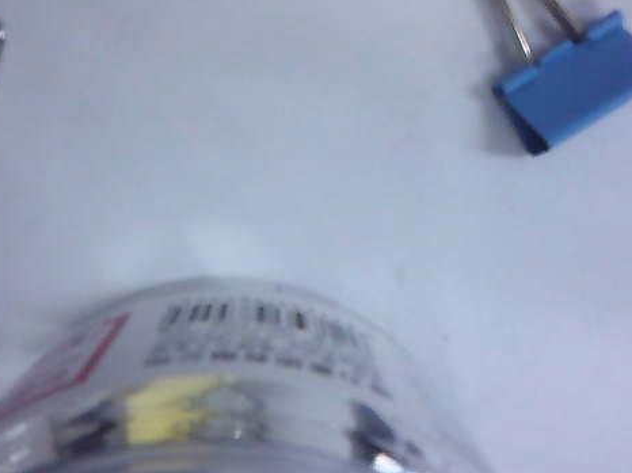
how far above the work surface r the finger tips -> The tips are 0.027 m up.
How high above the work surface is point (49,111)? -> Its height is 0.000 m.
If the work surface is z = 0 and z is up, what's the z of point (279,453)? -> Its height is 0.048 m.
